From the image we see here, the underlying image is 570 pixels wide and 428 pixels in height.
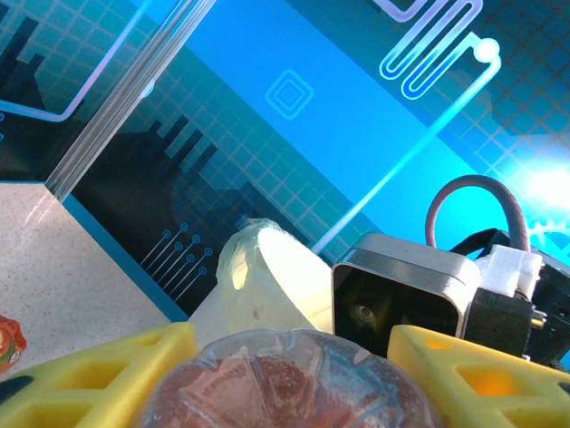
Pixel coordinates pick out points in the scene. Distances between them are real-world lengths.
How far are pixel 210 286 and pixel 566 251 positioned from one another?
0.663 metres

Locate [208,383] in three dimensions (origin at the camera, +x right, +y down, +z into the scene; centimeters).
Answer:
(-1.5, 3.3, 6.8)

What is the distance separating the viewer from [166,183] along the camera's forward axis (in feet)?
2.435

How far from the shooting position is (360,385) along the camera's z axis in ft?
0.223

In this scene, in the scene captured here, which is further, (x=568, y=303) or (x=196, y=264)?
(x=196, y=264)

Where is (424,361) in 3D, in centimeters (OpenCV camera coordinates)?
(2.8, 2.9, 7.0)

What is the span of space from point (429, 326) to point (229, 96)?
66.2 cm

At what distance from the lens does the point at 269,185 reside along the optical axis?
69.7 centimetres

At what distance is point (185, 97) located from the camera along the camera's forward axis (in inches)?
28.25

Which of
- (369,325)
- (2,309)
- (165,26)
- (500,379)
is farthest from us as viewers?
(165,26)

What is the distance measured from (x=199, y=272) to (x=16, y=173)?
0.400 m

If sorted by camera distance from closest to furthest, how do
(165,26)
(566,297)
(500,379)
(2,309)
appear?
(500,379)
(566,297)
(2,309)
(165,26)

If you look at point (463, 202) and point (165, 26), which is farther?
point (165, 26)

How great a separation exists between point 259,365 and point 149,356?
0.022m

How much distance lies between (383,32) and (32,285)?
71.3 centimetres

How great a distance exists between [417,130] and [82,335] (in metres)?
0.643

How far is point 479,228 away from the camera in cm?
62.1

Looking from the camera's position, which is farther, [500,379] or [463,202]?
[463,202]

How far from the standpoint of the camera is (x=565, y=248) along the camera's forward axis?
60.1 cm

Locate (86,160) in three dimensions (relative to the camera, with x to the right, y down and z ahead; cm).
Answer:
(-42.8, -11.4, 75.8)

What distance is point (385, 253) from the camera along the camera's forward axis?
122 millimetres

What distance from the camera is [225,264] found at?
44.9cm

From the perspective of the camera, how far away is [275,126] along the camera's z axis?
2.245 ft
